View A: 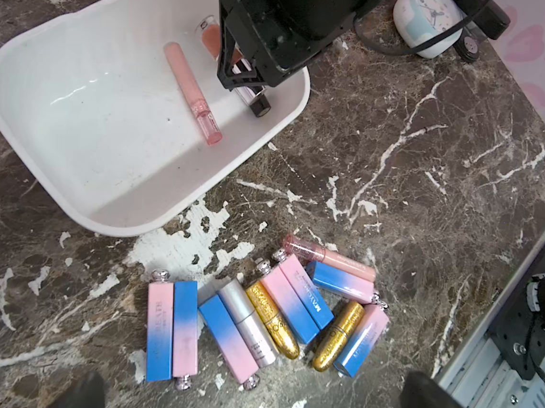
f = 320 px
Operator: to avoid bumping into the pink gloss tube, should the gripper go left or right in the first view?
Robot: Right
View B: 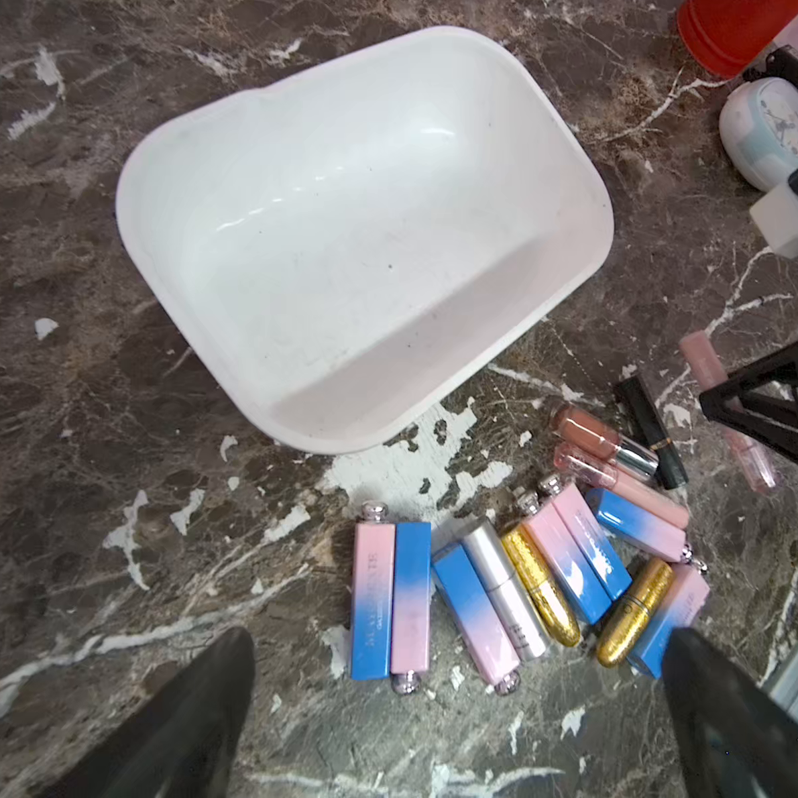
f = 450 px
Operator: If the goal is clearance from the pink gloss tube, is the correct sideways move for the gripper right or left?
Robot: Left
